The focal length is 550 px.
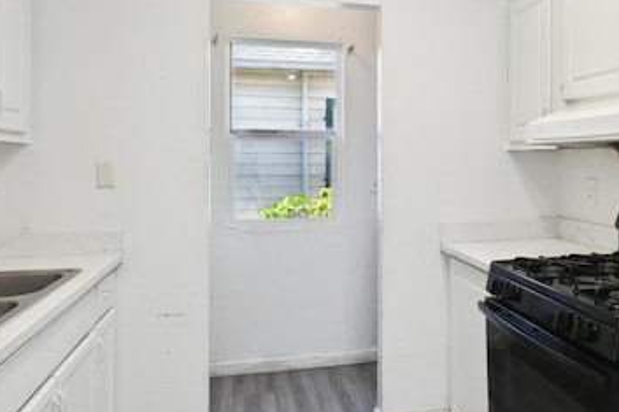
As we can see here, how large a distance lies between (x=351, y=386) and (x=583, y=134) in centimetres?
215

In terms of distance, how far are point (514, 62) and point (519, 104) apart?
23 centimetres

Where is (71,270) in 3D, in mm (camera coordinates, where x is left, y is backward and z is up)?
(861, -2184, -229)

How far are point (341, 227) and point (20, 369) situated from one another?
229 cm

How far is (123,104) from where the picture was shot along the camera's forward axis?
2500 mm

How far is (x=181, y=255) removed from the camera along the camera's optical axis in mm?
2582

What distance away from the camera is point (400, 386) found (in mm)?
2734

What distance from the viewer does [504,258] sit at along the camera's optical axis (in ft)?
7.33

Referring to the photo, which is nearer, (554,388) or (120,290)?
(554,388)

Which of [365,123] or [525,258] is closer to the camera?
[525,258]

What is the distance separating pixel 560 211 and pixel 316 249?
1544mm

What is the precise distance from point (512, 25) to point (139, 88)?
1792 millimetres

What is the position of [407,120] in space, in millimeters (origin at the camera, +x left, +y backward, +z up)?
(-490, -2638, 426)

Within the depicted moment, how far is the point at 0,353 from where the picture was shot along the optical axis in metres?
1.35

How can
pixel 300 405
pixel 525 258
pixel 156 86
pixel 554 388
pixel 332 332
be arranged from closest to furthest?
pixel 554 388 < pixel 525 258 < pixel 156 86 < pixel 300 405 < pixel 332 332

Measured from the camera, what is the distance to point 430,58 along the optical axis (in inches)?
103

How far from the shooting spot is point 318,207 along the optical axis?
3642mm

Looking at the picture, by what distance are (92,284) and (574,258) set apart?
1801mm

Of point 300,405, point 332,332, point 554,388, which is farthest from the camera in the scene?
point 332,332

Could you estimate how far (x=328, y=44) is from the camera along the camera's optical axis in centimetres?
351

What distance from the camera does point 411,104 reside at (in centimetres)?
264

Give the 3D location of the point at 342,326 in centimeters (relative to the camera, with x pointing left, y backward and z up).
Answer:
(-23, -364, -78)

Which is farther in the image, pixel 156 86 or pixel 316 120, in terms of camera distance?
pixel 316 120
